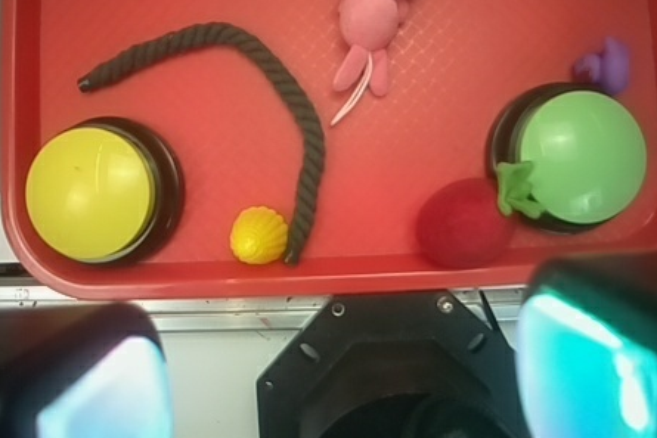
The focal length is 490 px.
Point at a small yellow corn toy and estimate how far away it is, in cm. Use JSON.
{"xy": [259, 233], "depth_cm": 25.5}
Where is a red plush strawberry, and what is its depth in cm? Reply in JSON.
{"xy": [467, 221], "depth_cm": 24.0}
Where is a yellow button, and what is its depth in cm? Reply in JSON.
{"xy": [93, 190], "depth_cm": 24.4}
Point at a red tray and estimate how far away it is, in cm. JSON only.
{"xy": [50, 258], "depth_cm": 26.7}
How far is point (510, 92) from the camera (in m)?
0.284
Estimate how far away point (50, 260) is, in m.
0.266
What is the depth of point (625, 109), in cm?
25.8
